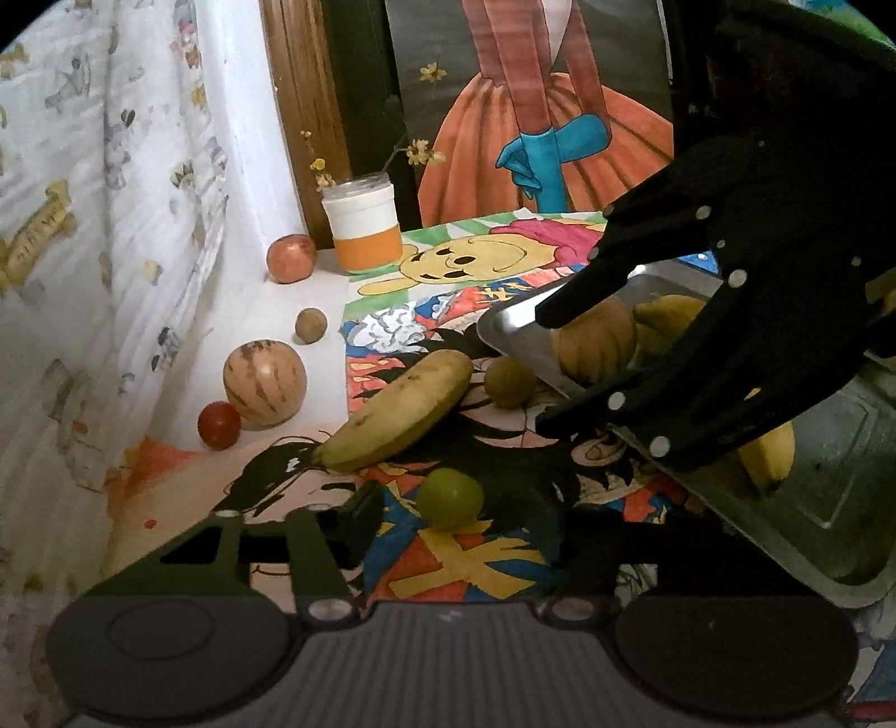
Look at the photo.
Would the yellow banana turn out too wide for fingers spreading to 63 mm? no
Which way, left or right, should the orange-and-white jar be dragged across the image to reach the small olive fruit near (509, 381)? right
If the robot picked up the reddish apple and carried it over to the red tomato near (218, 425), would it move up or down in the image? down
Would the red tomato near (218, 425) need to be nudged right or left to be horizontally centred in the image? right
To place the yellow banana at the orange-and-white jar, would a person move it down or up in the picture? up
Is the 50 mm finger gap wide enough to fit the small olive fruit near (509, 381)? yes
